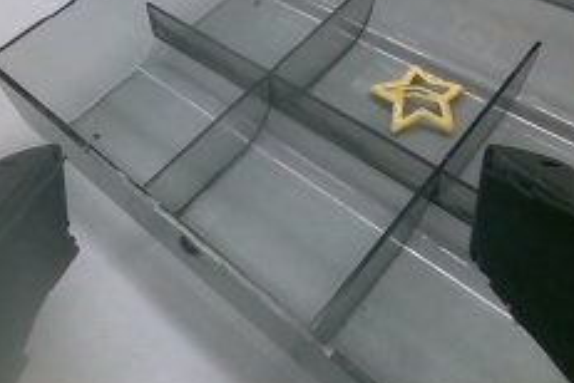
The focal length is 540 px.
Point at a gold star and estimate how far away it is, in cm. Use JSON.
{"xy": [416, 100], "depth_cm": 18.3}
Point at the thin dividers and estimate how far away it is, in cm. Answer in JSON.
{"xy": [242, 128], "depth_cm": 17.4}
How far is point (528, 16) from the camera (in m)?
0.164
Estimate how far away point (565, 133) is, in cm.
16.8
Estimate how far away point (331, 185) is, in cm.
17.0
